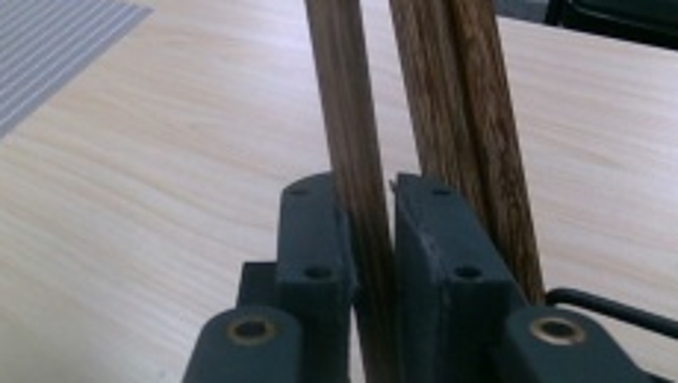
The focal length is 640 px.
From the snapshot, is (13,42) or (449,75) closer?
(449,75)

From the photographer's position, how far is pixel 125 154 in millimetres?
383

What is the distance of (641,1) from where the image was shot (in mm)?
846

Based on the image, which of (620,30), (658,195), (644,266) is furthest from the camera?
(620,30)

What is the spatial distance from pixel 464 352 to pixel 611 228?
268 millimetres

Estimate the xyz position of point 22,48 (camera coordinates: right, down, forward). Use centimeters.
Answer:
(-24.0, -10.8, 47.1)

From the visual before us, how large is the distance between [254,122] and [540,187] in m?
0.171

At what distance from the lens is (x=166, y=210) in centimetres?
34.9

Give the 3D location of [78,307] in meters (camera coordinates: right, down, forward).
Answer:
(-0.129, 0.057, 0.310)

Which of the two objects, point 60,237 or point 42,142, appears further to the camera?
point 42,142

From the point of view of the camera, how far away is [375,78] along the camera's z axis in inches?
16.29

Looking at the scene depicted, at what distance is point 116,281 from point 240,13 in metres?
0.245

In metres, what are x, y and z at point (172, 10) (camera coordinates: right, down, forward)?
(-0.130, -0.141, 0.490)

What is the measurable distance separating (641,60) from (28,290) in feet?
1.245

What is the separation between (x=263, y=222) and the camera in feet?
1.109

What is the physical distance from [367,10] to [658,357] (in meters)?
0.300

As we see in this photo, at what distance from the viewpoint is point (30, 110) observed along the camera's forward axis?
0.419m

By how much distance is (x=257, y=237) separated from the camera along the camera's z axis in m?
0.332

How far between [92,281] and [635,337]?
0.837ft

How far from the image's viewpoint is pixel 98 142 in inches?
15.43

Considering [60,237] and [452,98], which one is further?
[60,237]

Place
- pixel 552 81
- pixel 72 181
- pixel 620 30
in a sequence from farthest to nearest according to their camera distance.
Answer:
1. pixel 620 30
2. pixel 552 81
3. pixel 72 181

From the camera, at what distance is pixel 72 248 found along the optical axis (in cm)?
33.5
